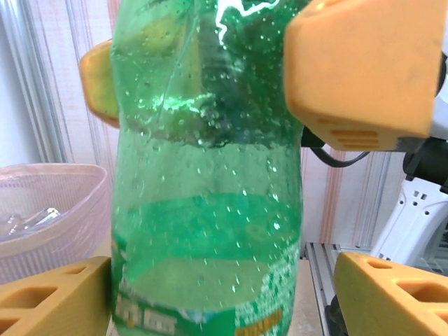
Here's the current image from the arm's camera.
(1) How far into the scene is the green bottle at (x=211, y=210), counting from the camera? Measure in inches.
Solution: 2.8 inches
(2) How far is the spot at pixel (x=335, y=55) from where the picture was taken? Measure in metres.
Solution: 0.051 metres
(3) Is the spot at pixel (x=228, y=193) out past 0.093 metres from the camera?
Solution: Nope
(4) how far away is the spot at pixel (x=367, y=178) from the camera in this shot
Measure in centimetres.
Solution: 67.1 centimetres
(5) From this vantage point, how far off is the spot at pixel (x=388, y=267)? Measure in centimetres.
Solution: 7.6 centimetres
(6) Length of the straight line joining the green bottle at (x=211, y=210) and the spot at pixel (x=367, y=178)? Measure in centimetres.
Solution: 70.3 centimetres
